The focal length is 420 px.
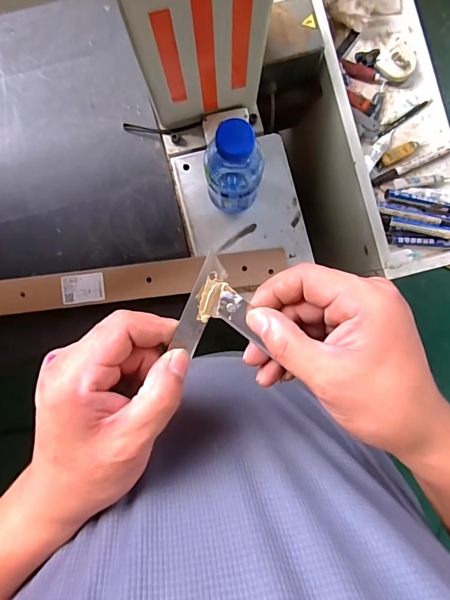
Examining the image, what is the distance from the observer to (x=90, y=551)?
0.784ft

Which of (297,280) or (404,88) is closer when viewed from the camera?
(297,280)

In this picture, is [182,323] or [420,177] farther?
[420,177]

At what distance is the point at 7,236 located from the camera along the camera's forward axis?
614 millimetres

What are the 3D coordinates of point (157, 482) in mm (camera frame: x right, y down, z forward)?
(-41, 110, 262)

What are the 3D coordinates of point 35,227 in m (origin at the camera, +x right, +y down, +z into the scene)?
(-0.281, -0.110, 0.614)

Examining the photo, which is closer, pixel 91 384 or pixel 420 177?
pixel 91 384

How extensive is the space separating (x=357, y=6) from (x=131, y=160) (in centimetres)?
48.6

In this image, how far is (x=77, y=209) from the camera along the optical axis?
0.612 meters

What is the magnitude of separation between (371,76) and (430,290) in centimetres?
87.6

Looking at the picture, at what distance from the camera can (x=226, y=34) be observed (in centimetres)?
42.1

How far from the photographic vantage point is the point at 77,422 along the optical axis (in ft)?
0.745

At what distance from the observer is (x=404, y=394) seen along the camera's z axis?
22.5cm

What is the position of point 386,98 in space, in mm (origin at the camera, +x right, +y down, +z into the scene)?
(297, -371, 740)

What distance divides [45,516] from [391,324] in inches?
8.77

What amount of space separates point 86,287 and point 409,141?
0.609 meters

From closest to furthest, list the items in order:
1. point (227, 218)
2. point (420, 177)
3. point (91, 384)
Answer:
point (91, 384) < point (227, 218) < point (420, 177)

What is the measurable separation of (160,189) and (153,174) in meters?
0.026

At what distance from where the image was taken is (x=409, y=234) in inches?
28.72

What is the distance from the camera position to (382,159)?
730mm

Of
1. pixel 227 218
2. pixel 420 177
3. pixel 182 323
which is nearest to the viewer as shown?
pixel 182 323

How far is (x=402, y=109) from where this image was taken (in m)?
0.727

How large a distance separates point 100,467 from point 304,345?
129 mm
